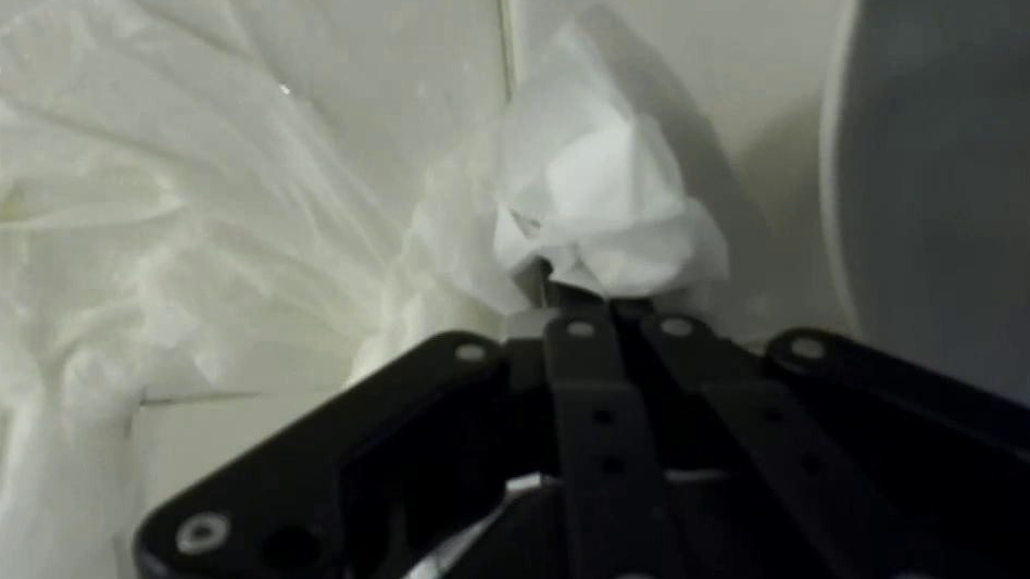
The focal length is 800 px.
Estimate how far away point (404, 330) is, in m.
0.17
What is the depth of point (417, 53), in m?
0.16
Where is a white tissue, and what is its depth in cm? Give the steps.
Pixel: (602, 216)
Endpoints: (518, 87), (638, 297)
Span in the image = √((638 - 518)² + (297 - 87)²) = 242 px
Real span ≈ 4.7 cm
Depth = focal length × real span / span in the image = 800 × 4.7 / 242 = 15.5 cm
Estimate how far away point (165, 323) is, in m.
0.18
